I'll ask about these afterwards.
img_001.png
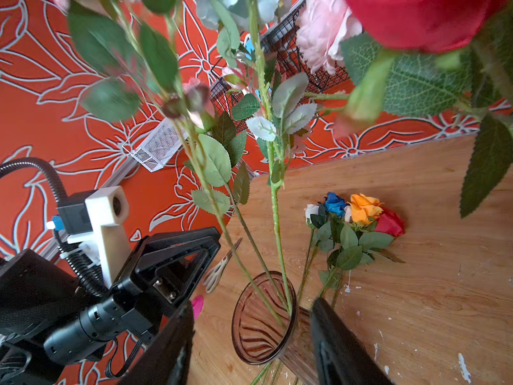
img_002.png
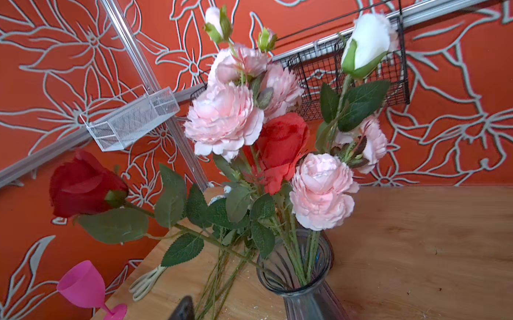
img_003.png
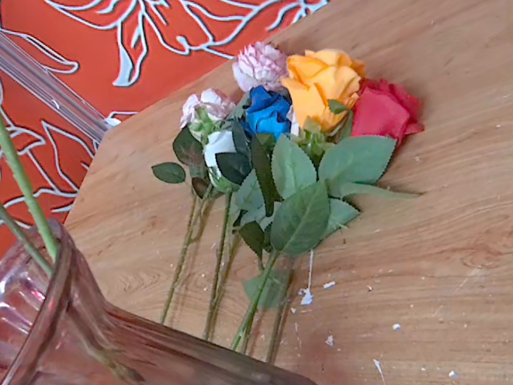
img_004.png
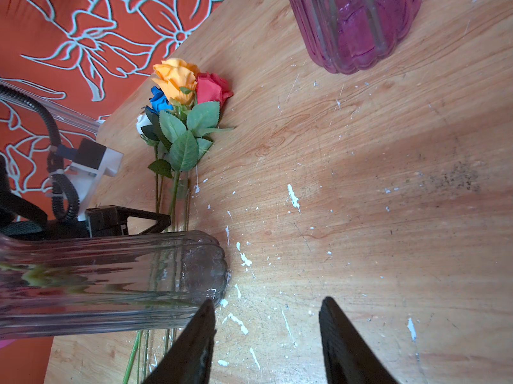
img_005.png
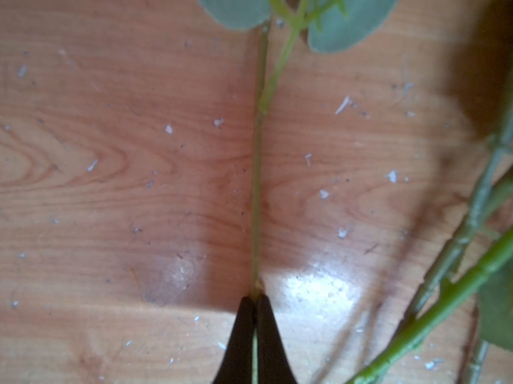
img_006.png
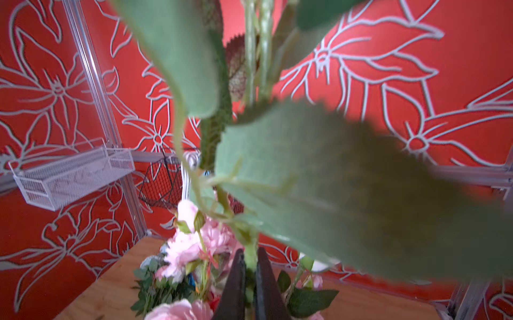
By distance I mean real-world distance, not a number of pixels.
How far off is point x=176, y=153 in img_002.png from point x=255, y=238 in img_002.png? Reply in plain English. Roughly 861 mm.
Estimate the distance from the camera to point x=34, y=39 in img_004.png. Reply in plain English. Point x=34, y=39 in img_004.png sits about 533 mm away.
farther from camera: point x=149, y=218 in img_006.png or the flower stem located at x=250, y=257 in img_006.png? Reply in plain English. Point x=149, y=218 in img_006.png sits farther back.
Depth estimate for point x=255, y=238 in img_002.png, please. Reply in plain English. The depth is 253 mm.
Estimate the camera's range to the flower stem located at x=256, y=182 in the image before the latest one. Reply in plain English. It's 85 mm away.
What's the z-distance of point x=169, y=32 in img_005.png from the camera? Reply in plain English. 72 mm.
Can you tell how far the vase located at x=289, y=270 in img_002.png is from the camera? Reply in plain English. I'd say 353 mm.
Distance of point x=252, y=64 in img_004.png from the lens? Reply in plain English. Looks like 328 mm.
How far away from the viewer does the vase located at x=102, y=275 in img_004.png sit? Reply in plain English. 182 mm from the camera.
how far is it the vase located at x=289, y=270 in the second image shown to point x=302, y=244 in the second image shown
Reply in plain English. I get 40 mm.
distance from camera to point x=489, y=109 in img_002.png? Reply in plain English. Approximately 526 mm.
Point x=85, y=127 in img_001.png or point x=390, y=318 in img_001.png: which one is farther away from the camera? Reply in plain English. The farther one is point x=85, y=127 in img_001.png.
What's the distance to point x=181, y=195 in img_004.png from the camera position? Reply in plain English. I'd say 372 mm.
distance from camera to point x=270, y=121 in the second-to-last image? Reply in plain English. About 79 mm.
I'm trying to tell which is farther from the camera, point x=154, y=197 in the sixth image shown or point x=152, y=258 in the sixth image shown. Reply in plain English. Point x=154, y=197 in the sixth image shown, by depth.
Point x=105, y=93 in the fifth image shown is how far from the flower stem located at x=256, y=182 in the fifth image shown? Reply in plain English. 63 mm
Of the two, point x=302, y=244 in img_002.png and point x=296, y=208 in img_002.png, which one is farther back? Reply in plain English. It's point x=302, y=244 in img_002.png.
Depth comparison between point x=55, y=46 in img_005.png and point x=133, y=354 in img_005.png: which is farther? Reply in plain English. Looks like point x=133, y=354 in img_005.png.
